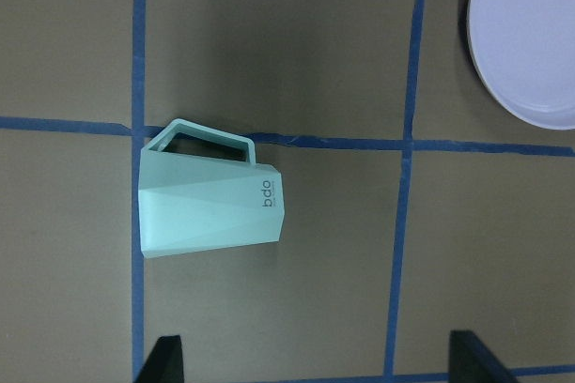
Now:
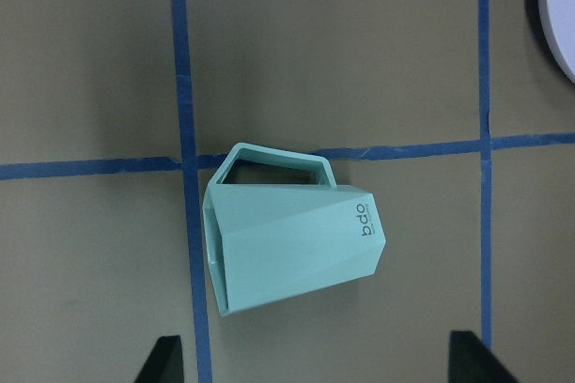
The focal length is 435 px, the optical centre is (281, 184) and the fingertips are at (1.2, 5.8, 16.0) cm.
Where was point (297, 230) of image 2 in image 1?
[205, 194]
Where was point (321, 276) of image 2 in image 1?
[223, 235]
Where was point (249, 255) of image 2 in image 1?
[160, 208]
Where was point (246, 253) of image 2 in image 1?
[157, 207]
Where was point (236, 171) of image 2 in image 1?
[177, 142]
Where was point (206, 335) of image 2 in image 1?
[141, 275]
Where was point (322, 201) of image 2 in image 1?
[233, 174]
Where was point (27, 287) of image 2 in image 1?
out of view
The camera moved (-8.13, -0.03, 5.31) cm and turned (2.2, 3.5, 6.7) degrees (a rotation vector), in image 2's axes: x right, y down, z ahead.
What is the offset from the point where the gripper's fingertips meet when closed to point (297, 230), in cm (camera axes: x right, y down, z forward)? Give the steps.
Match in image 1: (205, 194)
Lens distortion: small
Corrected for the turn = (205, 194) rotated by (-2.2, -3.5, -6.7) degrees = (180, 221)
Disparity in x = 180 - 297 = -117 px
Pixels from centre = 180 - 281 = -101 px
Depth = (focal length * move right - pixels from centre * move ahead) / disparity = (435 * (-8.13) - (-101) * 5.31) / (-117) = (-3536.55 - (-536.31)) / (-117) = -3000.24 / (-117) = 25.6 cm
Right of the camera = (x - centre x) * depth / focal length = (297 - 281) * 25.6 / 435 = 0.9 cm
Down from the camera = (y - centre y) * depth / focal length = (230 - 184) * 25.6 / 435 = 2.7 cm
From the fingertips = (right, down, depth) - fingertips = (0.9, 2.7, 25.6) - (1.2, 5.8, 16.0) = (-0.3, -3.1, 9.6) cm
Would closing now pinch that exact spot? no
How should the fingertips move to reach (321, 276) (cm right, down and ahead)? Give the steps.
Match in image 1: (223, 235)
Lens distortion: small
Corrected for the turn = (223, 235) rotated by (-2.2, -3.5, -6.7) degrees = (203, 261)
Disparity in x = 203 - 321 = -118 px
Pixels from centre = 203 - 281 = -78 px
Depth = (focal length * move right - pixels from centre * move ahead) / disparity = (435 * (-8.13) - (-78) * 5.31) / (-118) = (-3536.55 - (-414.18)) / (-118) = -3122.37 / (-118) = 26.5 cm
Right of the camera = (x - centre x) * depth / focal length = (321 - 281) * 26.5 / 435 = 2.4 cm
Down from the camera = (y - centre y) * depth / focal length = (276 - 184) * 26.5 / 435 = 5.6 cm
From the fingertips = (right, down, depth) - fingertips = (2.4, 5.6, 26.5) - (1.2, 5.8, 16.0) = (1.2, -0.2, 10.5) cm
Would closing now pinch that exact spot? no
